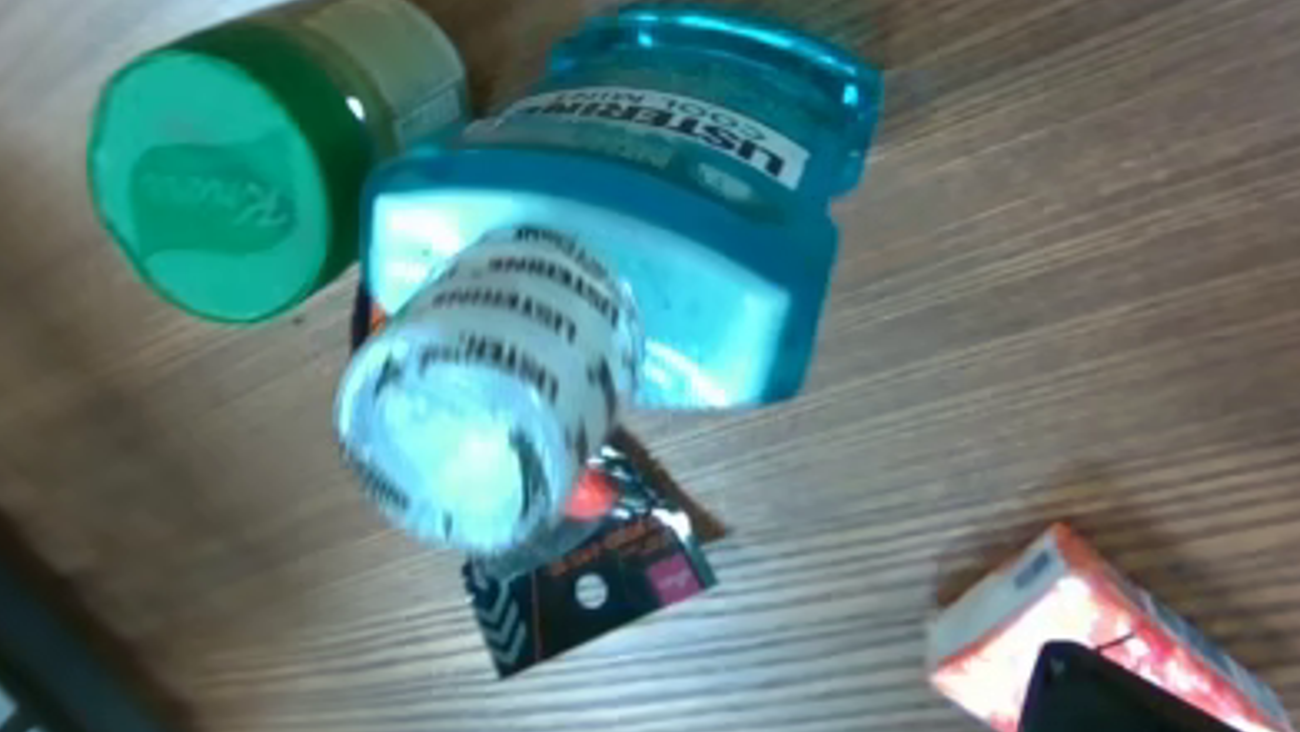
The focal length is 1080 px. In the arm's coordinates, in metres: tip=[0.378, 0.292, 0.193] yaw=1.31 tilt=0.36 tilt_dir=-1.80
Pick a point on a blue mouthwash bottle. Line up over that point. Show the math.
Blue mouthwash bottle: pixel (596, 231)
Spot straight below the gripper: (655, 388)
Offset right in the picture ~ -0.014 m
Offset up in the picture ~ 0.014 m
Picture right, in the arm's axes = (cos(yaw), sin(yaw)) = (cos(1.31), sin(1.31)) = (0.258, 0.966)
Picture up, in the arm's axes = (-sin(yaw), cos(yaw)) = (-0.966, 0.258)
Move = offset right * picture right + offset up * picture up = -0.014 * (0.258, 0.966) + 0.014 * (-0.966, 0.258) = (-0.017, -0.010) m
Goal = tip + move = (0.378, 0.292) + (-0.017, -0.010) = (0.361, 0.282) m
Distance to move = sqrt((-0.017)**2 + (-0.010)**2) = 0.01972 m
Already lined up (within 0.02 m)? 0.01972 < 0.02, so yes
